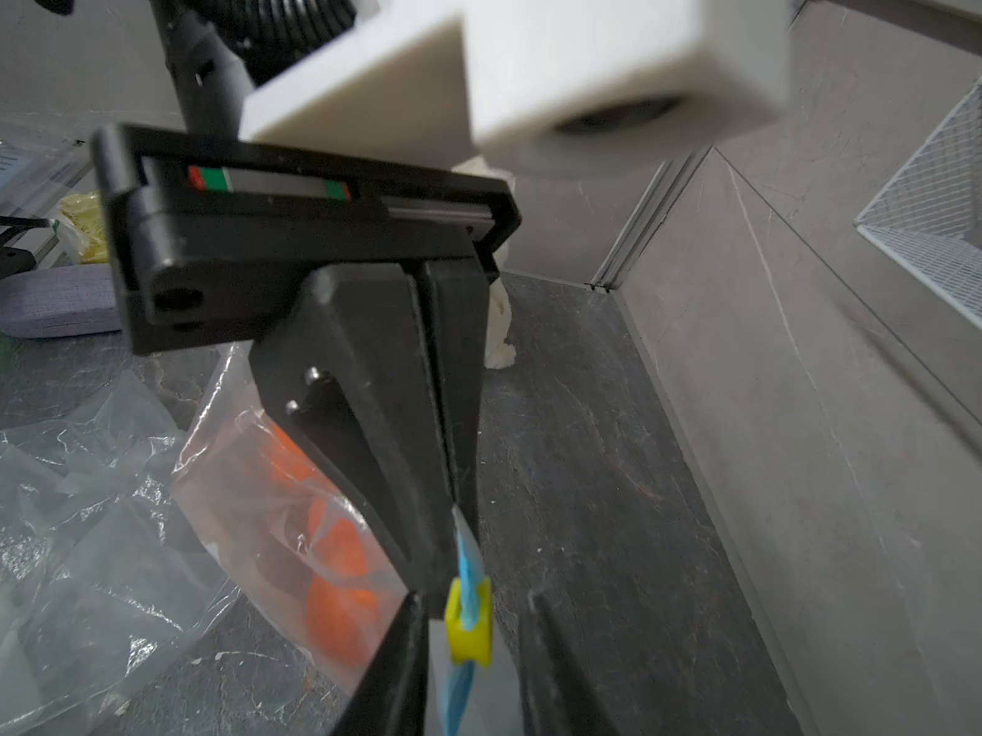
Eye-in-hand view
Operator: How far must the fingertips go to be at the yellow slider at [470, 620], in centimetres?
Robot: 1.1 centimetres.
